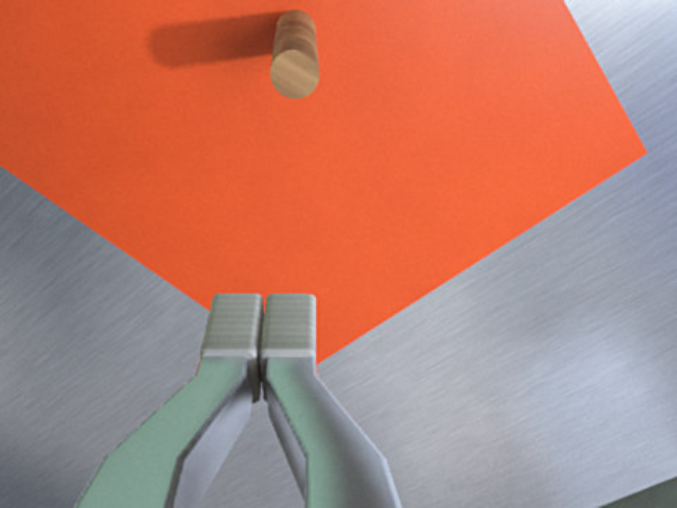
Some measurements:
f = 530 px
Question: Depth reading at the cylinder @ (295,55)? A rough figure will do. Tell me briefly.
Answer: 10 inches.

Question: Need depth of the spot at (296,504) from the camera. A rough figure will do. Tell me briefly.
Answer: Somewhere near 26 inches.

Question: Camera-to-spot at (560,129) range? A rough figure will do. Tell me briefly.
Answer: 15 inches.

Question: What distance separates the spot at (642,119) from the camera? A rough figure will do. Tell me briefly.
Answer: Its depth is about 15 inches.

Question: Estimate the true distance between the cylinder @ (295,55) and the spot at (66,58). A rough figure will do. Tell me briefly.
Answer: Roughly 7 inches in a straight line.

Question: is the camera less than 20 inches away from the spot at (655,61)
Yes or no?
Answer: yes

